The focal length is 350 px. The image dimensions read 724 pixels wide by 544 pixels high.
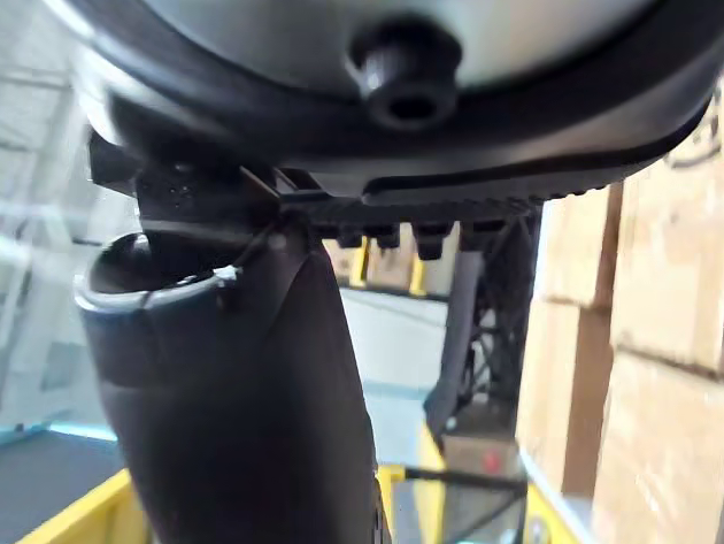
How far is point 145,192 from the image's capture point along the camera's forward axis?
2.52 inches

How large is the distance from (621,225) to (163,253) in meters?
0.44

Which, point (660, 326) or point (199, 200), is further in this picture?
point (660, 326)

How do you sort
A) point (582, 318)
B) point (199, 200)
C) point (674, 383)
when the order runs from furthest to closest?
point (582, 318)
point (674, 383)
point (199, 200)

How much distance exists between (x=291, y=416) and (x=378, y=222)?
0.05 metres

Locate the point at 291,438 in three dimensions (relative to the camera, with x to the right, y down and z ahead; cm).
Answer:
(-1.4, 3.2, 6.7)

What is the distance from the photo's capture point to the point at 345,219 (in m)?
0.08

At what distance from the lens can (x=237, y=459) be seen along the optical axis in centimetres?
6.5

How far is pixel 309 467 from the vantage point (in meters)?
0.07

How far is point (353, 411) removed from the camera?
0.08m

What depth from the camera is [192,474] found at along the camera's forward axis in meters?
0.07

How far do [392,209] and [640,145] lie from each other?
0.04m

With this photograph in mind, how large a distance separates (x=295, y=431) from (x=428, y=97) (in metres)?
0.06

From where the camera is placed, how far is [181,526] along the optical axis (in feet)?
0.23

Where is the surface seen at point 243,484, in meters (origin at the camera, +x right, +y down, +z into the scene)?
(-0.023, 0.041, 0.067)

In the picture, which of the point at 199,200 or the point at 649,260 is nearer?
the point at 199,200

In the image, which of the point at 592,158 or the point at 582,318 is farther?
the point at 582,318

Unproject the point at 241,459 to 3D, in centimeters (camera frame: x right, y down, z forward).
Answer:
(-2.2, 3.5, 6.5)

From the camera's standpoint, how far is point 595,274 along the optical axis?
1.269 ft

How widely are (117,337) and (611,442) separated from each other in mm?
428

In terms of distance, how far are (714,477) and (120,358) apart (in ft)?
1.21

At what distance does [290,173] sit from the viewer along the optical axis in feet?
0.23

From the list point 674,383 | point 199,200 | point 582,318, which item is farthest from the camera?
point 582,318
